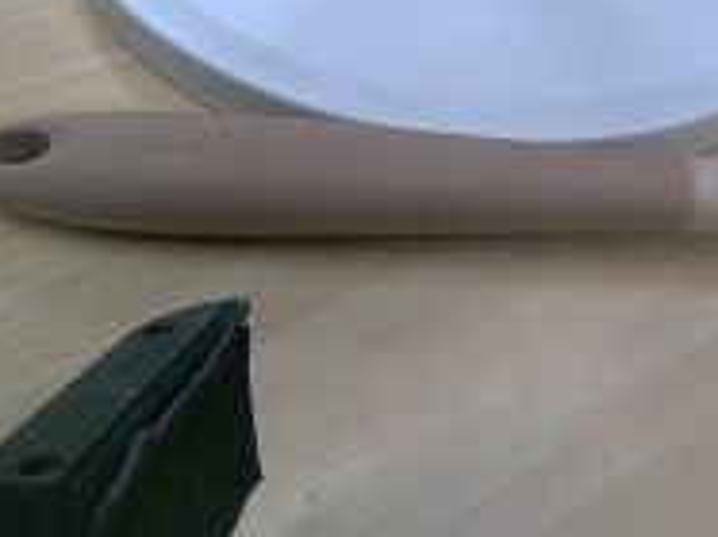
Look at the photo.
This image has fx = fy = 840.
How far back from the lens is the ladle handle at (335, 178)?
about 152 millimeters

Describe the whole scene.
A smooth brownish-pink handle with a hanging hole at its left end lies across a light wood-grain surface. Behind it is part of a round white object that looks like a plate or lid. A dark gripper finger with holes and a ragged covering reaches in from the lower left.

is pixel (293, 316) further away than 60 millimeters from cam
yes

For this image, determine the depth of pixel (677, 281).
about 155 millimeters

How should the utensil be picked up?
Grip it across the middle of its handle.

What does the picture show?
A blurry close-up shows a brownish-pink utensil handle lying on a light wooden surface beside a round white object, with a dark gripper finger in the corner.

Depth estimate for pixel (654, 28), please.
about 178 millimeters

